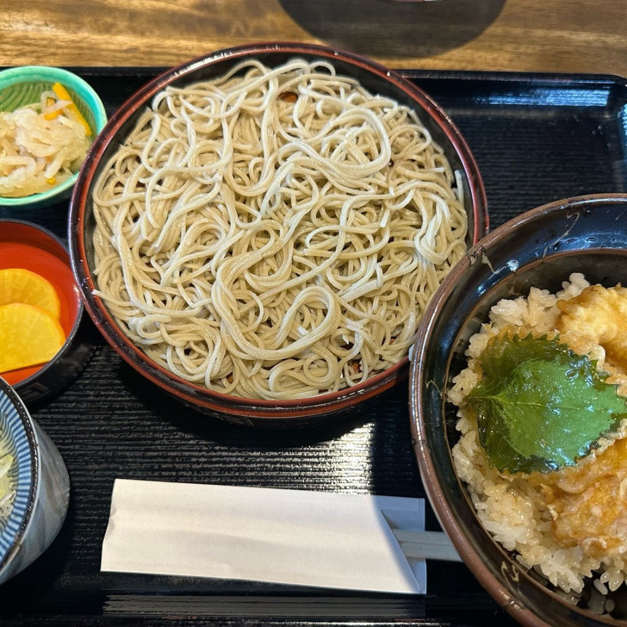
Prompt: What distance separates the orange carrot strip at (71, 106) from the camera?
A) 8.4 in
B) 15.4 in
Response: B)

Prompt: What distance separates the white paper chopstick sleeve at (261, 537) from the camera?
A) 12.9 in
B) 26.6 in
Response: A)

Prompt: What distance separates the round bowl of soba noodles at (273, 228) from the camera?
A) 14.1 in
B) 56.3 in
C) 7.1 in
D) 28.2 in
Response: A)

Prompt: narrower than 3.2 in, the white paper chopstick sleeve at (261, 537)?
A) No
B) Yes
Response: B)

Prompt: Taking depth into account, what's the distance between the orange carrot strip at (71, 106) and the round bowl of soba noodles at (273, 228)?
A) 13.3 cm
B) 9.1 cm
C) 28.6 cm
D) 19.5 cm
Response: A)

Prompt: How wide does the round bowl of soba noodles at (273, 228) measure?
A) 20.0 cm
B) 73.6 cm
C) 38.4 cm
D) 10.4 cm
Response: A)

